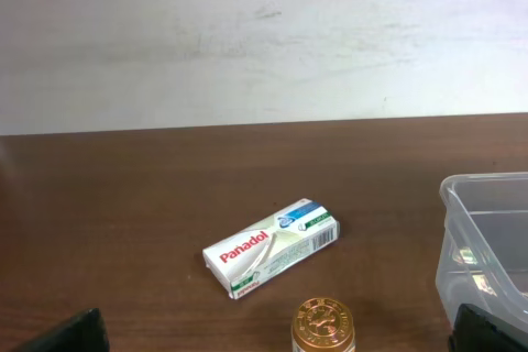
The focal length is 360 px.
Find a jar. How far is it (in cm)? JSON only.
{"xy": [321, 322], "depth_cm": 22.5}
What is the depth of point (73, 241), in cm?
38.8
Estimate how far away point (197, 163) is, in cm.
51.7
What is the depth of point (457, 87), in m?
0.583
